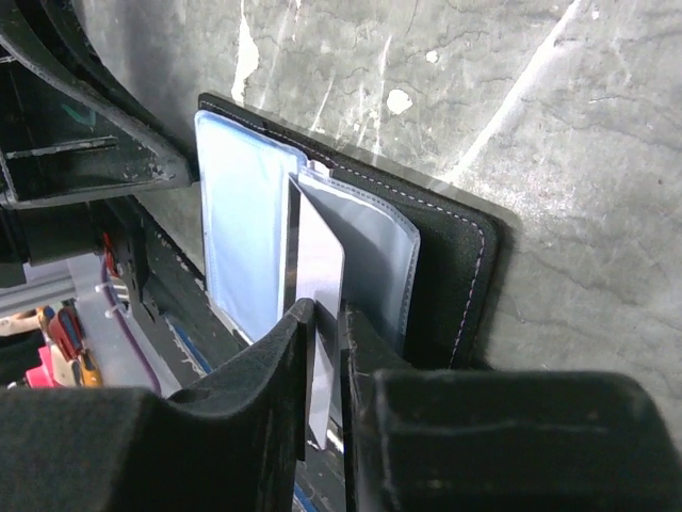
Give me the depth of the surface at x=246, y=32. Round it.
Answer:
I'd estimate 17 centimetres.
How much distance separates the camera from the surface at x=457, y=315? Round it.
Answer:
Roughly 12 centimetres from the viewpoint.
Is the camera more than 51 centimetres away from the surface at x=113, y=175?
Answer:
No
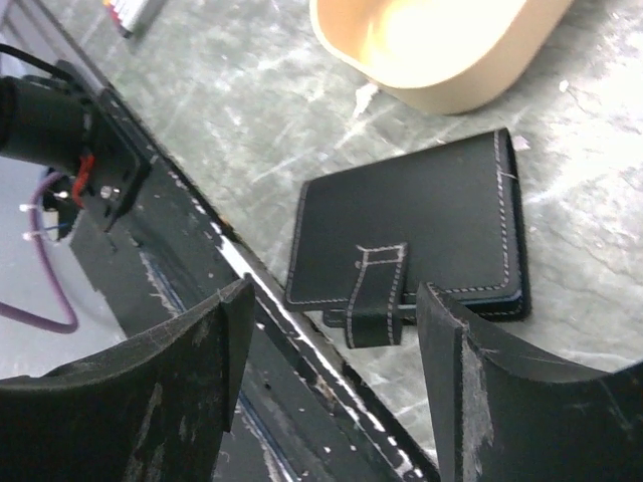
Give me the depth of the surface at x=89, y=88. Round it.
Answer:
I'd estimate 41 centimetres.
How much distance separates the camera from the surface at x=195, y=132? Round it.
Answer:
Roughly 32 centimetres from the viewpoint.
Is the camera more than 60 centimetres away from the surface at x=150, y=225?
Answer:
No
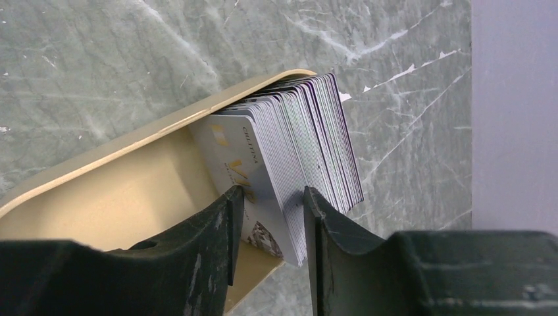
Give me the depth of the surface at x=352, y=134. Round it.
Answer:
I'd estimate 26 centimetres.
How much distance separates the camera from the surface at x=311, y=97? Round it.
Answer:
Roughly 14 centimetres from the viewpoint.
Is the camera more than 9 centimetres away from the surface at x=350, y=178?
Answer:
Yes
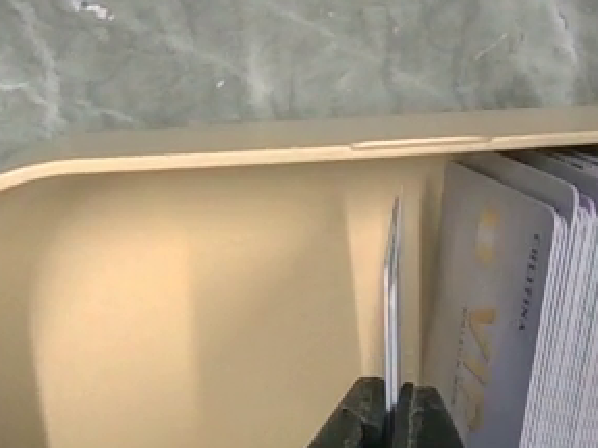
Give me the depth of the surface at x=416, y=281. Round it.
Answer:
I'd estimate 20 centimetres.
How much distance separates the camera from the surface at x=545, y=249? Round it.
Answer:
Roughly 15 centimetres from the viewpoint.
Is the camera more than 10 centimetres away from the surface at x=580, y=15?
Answer:
Yes
